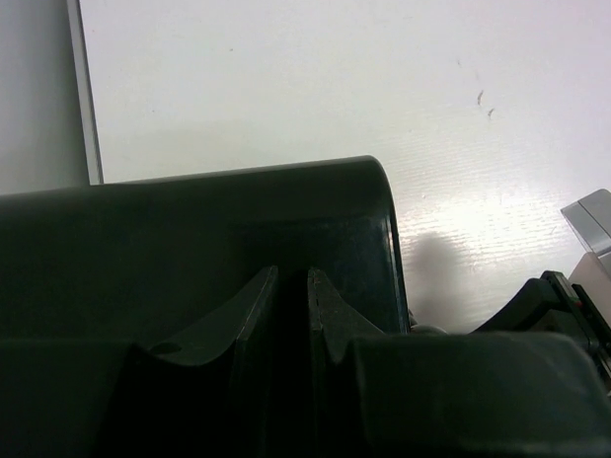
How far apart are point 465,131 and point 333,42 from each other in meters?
0.142

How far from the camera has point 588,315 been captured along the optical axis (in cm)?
20.1

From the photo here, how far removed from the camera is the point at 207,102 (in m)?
0.341

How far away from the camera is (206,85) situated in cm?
34.2

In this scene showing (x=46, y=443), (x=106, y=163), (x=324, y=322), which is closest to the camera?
(x=46, y=443)

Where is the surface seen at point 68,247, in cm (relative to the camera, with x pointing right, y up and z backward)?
(-9.0, -0.7, -14.7)

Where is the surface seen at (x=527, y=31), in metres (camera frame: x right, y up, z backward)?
(0.202, 0.180, -0.348)

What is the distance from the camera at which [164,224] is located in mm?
146

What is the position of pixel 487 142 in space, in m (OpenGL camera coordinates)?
(0.161, 0.077, -0.341)

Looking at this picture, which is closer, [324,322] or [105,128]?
[324,322]

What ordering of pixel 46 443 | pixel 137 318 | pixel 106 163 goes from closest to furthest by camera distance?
pixel 46 443 → pixel 137 318 → pixel 106 163

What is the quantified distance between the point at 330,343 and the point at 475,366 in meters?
0.047

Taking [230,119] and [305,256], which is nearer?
[305,256]

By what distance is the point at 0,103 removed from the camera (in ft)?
1.098

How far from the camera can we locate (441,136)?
13.41 inches

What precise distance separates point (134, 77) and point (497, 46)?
32.7cm

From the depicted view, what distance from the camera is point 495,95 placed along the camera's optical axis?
34.4 cm

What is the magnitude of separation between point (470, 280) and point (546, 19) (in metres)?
0.249

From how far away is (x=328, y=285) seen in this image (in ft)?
0.405

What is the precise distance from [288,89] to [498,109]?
18.9cm

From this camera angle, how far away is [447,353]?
3.3 cm

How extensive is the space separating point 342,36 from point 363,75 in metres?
0.041
